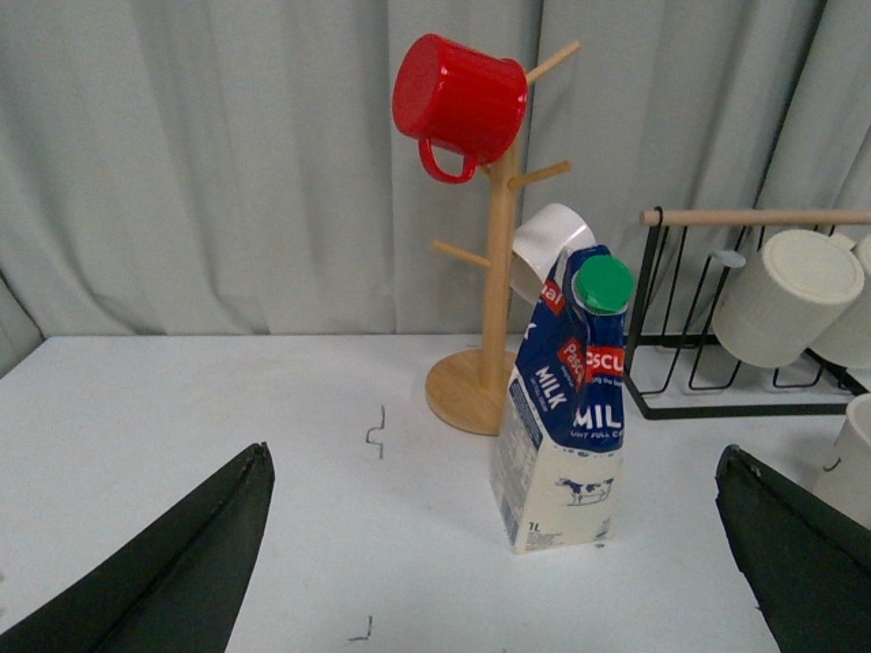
If you widened the canvas to add room next to the small white mug at 841,486 on the side away from the cup at 457,95, which edge would you extend, left or right? Right.
Which way should the small white mug at 841,486 be pushed to move it toward the nearest side edge of the photo, right or left? Right.
If a conveyor moved the green cap at 603,285 sideways until it reached the gripper, would it carry the green cap at 603,285 right or left in the camera image? Left.
